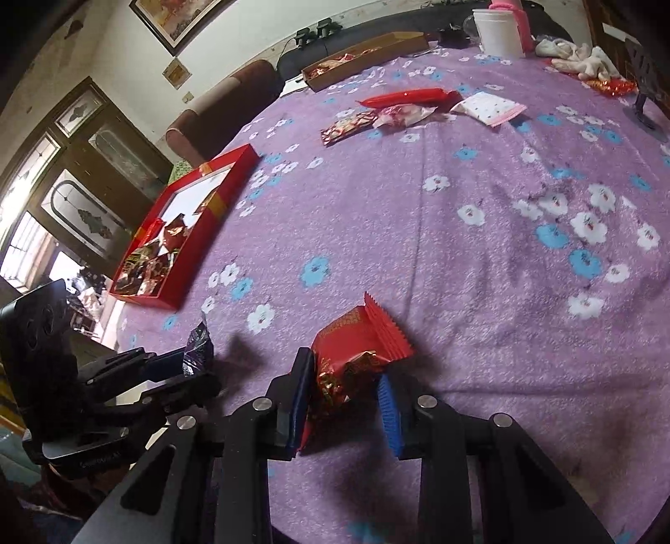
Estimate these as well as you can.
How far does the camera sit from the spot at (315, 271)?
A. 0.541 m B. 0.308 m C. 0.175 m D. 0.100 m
C
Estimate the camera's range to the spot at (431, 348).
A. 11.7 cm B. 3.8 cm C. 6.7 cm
A
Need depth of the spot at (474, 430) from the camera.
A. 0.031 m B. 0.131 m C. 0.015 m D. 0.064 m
D
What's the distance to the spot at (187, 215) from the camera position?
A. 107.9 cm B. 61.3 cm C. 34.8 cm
C
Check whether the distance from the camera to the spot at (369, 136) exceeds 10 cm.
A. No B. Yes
B
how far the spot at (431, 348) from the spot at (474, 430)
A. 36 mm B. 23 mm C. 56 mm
C
